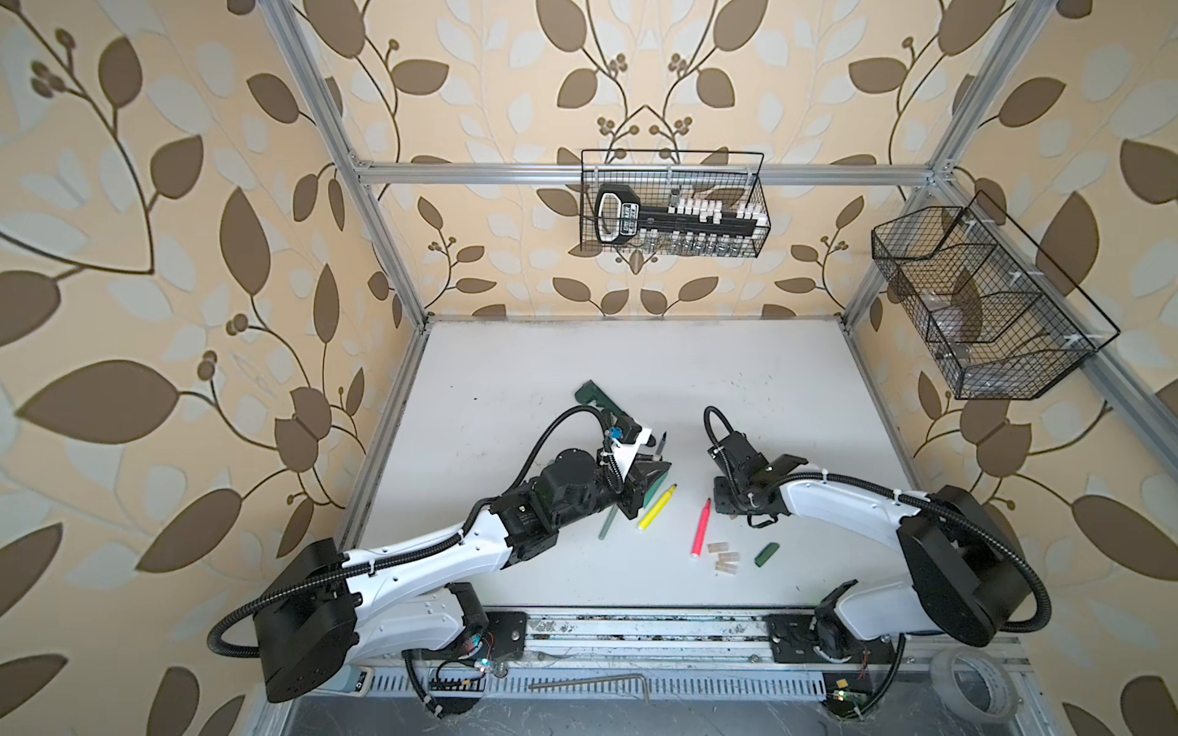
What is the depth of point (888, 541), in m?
0.496
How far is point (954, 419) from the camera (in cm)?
89.7
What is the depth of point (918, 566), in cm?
45.5
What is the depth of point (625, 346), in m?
1.250
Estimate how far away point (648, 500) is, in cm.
90.5
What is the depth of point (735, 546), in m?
0.855
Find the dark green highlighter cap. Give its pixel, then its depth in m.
(766, 554), 0.834 m
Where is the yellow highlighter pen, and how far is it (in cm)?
(659, 506), 89.2 cm
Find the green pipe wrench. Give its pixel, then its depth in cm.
(588, 393), 105.3 cm
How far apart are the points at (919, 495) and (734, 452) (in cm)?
26.6
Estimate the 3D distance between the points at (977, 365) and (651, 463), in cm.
47.9
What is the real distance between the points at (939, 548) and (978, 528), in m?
0.039
